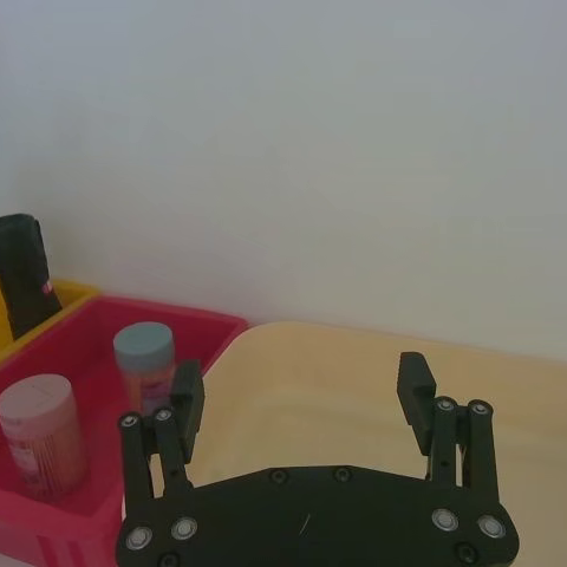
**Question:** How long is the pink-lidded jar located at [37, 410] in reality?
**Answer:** 3.6 in.

